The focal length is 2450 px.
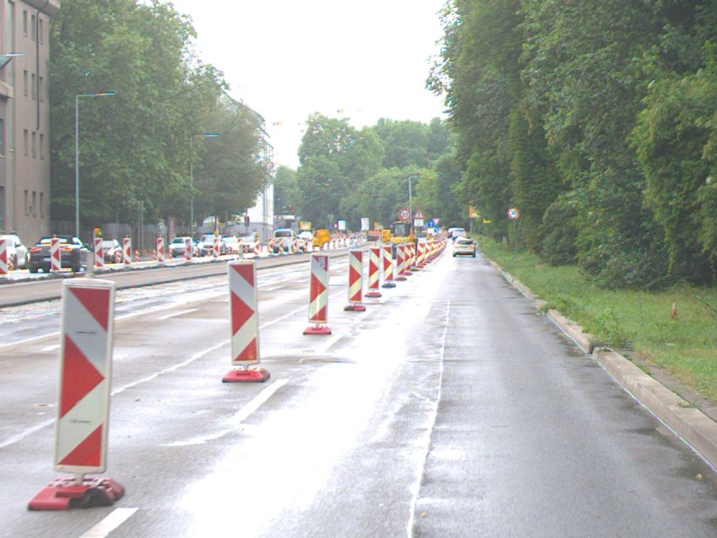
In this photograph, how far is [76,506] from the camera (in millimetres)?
13458

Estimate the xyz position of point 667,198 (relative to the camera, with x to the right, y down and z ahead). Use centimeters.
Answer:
(658, -150, 5193)

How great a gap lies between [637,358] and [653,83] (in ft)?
90.0

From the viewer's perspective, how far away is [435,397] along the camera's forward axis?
2233cm

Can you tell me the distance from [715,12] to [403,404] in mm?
33122

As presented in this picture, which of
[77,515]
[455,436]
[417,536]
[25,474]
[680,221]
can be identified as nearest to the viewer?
[417,536]

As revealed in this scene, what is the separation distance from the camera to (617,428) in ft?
62.3

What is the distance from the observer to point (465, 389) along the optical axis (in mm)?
23578

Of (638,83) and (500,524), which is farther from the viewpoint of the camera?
(638,83)

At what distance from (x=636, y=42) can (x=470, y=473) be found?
36797 mm

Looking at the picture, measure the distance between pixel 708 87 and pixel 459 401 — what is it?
24.0m

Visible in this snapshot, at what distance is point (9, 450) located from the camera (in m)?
17.0

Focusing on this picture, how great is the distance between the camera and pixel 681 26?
52.4m

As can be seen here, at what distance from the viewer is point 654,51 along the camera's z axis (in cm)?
5160

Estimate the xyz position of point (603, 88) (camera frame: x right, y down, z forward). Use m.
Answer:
(5.25, -3.84, 52.28)

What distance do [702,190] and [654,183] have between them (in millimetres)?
7970

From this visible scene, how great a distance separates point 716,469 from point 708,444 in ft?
7.43

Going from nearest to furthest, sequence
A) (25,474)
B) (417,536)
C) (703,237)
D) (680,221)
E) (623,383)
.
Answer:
(417,536) → (25,474) → (623,383) → (703,237) → (680,221)

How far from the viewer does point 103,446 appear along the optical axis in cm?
1393

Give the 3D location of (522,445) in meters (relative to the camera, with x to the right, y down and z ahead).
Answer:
(1.18, 1.26, 17.58)

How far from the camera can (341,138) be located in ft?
84.3

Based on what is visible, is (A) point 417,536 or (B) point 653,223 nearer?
(A) point 417,536

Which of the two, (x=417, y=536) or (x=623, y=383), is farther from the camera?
(x=623, y=383)
